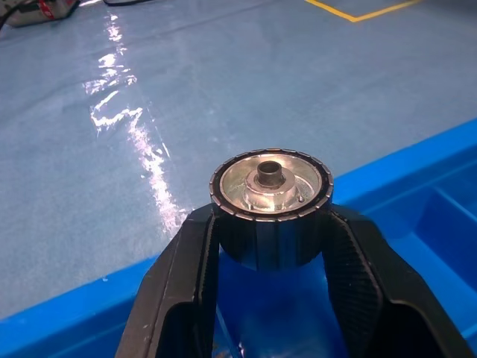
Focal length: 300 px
[INFO] width across the metal roller: 3.2 centimeters
